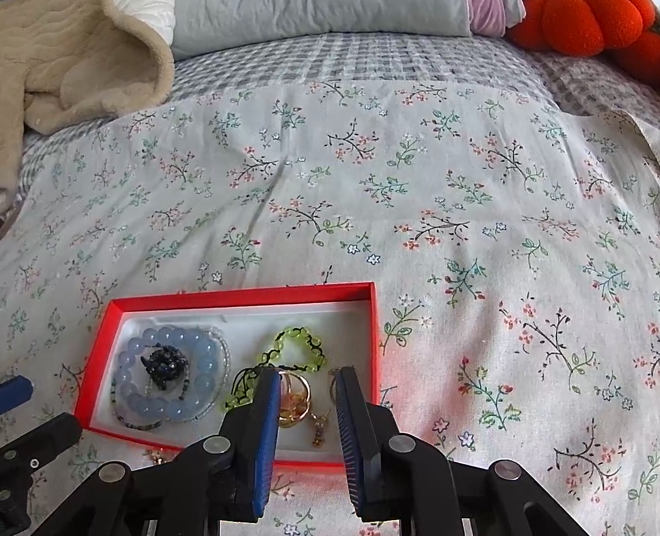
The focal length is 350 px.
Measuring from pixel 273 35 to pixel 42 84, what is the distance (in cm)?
65.2

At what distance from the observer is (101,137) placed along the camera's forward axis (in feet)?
1.43

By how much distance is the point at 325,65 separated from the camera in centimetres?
43.4

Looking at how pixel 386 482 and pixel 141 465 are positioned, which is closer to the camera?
pixel 386 482

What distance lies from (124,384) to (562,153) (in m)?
0.44

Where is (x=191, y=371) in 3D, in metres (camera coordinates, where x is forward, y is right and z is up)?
(0.185, -0.080, -0.060)

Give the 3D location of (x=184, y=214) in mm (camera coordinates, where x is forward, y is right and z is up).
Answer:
(343, -152, 58)

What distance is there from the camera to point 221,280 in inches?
10.41

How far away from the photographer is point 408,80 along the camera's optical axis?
1.215 ft

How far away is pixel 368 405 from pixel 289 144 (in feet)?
1.08

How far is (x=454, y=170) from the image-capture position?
322 millimetres

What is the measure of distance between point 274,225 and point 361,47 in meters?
0.41

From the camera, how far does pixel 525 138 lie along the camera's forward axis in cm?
31.1

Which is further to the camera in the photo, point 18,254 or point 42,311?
point 18,254

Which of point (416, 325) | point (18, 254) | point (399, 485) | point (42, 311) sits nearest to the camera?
point (399, 485)

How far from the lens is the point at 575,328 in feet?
0.65

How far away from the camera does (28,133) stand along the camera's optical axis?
0.67 metres

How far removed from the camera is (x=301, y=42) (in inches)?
21.61

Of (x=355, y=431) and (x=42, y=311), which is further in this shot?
(x=42, y=311)

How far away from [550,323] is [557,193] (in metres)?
0.16

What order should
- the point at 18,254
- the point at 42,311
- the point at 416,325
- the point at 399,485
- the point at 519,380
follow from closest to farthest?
the point at 399,485 → the point at 519,380 → the point at 416,325 → the point at 42,311 → the point at 18,254

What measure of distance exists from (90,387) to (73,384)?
8.5 cm

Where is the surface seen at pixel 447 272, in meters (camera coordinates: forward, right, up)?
(0.241, 0.084, -0.003)
